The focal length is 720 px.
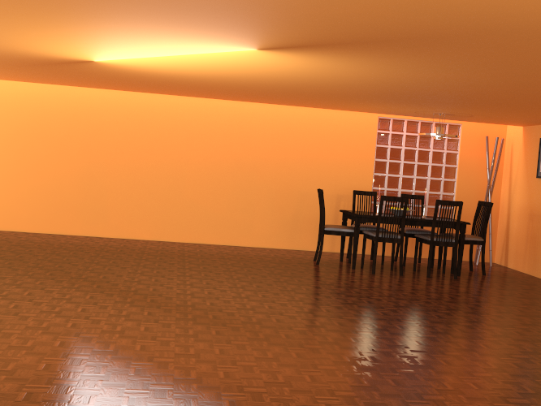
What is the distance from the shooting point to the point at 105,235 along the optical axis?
856 centimetres

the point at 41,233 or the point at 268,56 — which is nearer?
the point at 268,56

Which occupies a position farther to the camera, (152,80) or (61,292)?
(152,80)

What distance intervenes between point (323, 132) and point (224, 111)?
4.06 ft

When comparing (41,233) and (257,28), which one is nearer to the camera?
(257,28)

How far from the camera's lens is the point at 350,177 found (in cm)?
888

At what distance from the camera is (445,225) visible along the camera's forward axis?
7381mm

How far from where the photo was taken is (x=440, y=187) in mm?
9047

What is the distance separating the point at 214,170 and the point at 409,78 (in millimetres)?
3937

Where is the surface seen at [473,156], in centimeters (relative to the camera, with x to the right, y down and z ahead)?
(254, -59, 905)

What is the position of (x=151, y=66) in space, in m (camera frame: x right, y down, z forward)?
(-0.94, -1.07, 5.66)

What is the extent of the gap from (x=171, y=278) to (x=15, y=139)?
11.2 ft

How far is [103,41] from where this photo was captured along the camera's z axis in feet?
14.9

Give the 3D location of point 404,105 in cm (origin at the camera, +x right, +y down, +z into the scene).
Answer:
(135, -98, 724)

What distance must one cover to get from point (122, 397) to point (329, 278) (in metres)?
3.90

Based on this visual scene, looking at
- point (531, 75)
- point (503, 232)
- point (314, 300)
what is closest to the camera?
point (531, 75)

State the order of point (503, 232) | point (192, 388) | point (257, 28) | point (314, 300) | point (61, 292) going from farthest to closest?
point (503, 232), point (314, 300), point (61, 292), point (257, 28), point (192, 388)

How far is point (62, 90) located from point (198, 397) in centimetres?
609

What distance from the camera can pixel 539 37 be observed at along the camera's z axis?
3.37 meters

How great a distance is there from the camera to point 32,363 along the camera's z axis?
11.2 feet

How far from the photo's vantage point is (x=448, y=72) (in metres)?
4.71

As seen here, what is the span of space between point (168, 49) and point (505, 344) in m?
2.87

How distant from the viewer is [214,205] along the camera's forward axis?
8.69m
